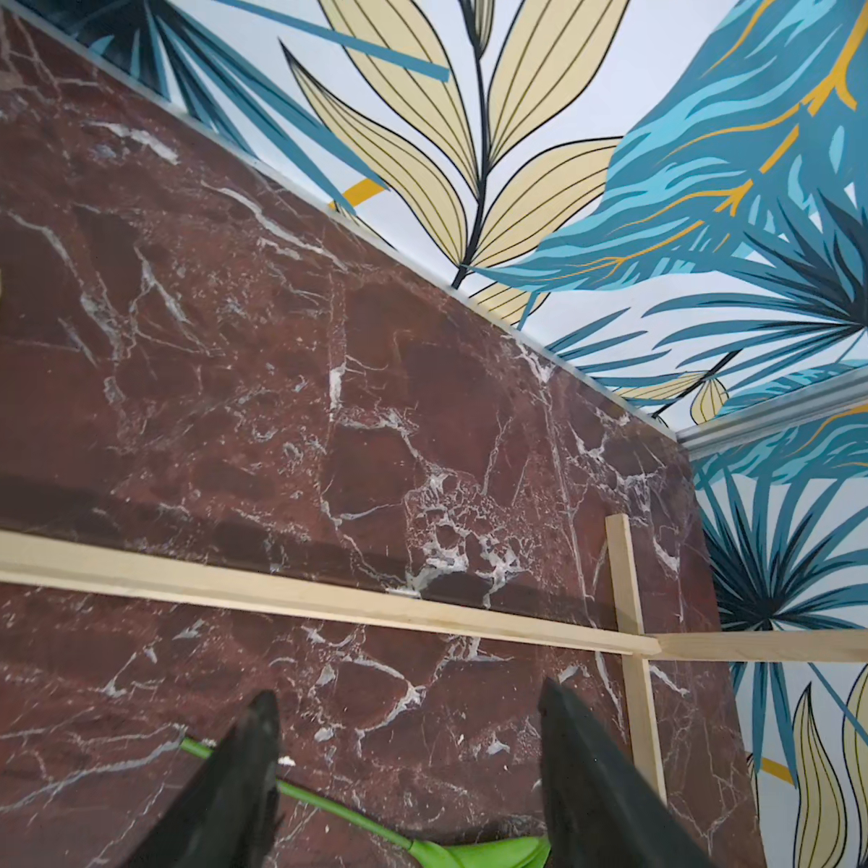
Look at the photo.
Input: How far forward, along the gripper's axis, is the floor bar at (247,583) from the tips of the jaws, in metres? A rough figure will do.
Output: Around 0.14 m to go.
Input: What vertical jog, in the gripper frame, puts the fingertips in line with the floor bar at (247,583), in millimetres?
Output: Move the gripper 101 mm down.
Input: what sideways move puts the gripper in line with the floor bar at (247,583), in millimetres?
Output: It comes to 91 mm left.
